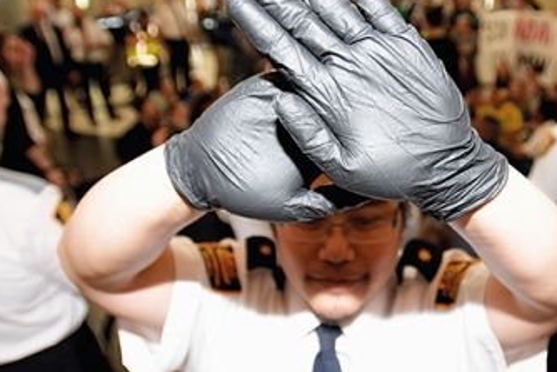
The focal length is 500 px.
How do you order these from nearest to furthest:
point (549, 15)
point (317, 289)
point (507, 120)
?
point (317, 289) → point (507, 120) → point (549, 15)

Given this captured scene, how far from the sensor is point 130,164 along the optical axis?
0.77 meters

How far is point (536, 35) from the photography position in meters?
4.97

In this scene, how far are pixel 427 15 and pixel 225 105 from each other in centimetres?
469

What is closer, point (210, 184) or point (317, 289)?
point (210, 184)

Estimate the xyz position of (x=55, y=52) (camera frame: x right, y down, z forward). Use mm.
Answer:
(-2759, -1709, 6823)

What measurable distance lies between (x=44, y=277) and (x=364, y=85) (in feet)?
4.27

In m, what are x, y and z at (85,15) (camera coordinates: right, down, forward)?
(-2.70, -2.46, 7.62)

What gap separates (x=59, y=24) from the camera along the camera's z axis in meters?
7.42

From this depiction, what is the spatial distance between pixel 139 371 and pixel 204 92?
8.19 feet

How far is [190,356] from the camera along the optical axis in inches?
42.4

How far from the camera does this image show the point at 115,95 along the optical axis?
9.68m

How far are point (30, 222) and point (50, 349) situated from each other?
43cm

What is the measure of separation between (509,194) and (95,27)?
775cm

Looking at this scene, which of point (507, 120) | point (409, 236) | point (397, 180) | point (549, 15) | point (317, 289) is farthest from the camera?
point (549, 15)

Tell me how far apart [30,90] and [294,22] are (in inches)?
228

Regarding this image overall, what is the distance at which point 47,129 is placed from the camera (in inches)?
289

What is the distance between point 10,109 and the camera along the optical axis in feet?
10.7

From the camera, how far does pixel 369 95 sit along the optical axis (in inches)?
24.0

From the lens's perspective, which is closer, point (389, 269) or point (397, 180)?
point (397, 180)

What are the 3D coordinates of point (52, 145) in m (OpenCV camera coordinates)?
(-2.74, -0.51, 6.75)

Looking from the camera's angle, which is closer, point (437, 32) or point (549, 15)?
point (437, 32)

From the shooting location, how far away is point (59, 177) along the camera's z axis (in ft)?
11.2
